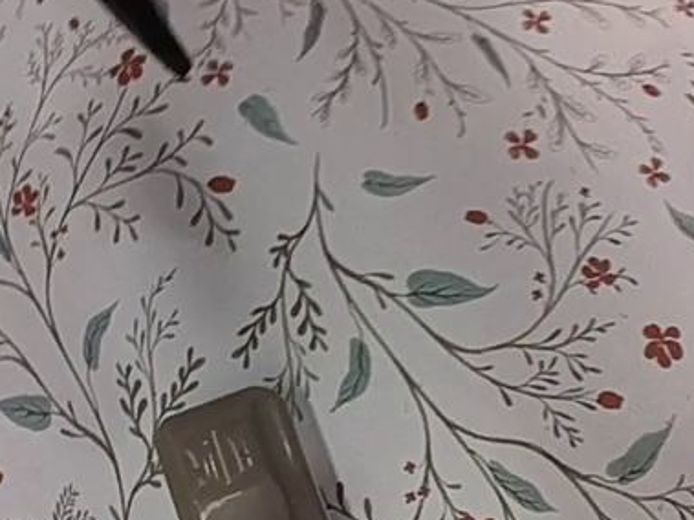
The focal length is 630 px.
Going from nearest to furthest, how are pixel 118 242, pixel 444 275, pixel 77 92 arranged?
pixel 444 275 → pixel 118 242 → pixel 77 92

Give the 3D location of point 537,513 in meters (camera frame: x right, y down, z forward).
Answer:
(0.066, 0.087, 0.196)

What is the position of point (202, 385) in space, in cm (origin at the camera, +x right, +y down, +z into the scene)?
(-5.4, 4.6, 22.4)

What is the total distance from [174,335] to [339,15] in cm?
15.3

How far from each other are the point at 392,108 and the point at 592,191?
0.085 meters

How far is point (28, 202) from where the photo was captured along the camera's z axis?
10.10 inches

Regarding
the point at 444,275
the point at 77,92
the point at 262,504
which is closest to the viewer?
the point at 262,504

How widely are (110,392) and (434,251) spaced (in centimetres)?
13.5

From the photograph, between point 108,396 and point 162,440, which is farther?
point 108,396

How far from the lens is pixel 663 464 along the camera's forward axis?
19.5 centimetres

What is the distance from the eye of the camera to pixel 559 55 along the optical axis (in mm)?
244

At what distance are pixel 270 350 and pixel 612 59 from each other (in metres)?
0.184

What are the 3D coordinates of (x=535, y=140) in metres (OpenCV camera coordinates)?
(0.073, -0.047, 0.234)

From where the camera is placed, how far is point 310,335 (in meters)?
0.224

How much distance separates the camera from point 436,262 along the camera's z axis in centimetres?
22.6

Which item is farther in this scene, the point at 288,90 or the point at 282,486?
the point at 288,90

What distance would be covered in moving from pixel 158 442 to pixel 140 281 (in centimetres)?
6.7

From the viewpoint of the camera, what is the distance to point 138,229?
0.245 meters

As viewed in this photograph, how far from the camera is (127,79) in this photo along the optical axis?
0.267 m

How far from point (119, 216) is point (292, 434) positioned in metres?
0.117

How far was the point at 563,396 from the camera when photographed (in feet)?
0.678

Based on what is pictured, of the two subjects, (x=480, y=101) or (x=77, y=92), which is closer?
(x=480, y=101)

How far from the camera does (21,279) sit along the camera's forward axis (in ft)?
0.809
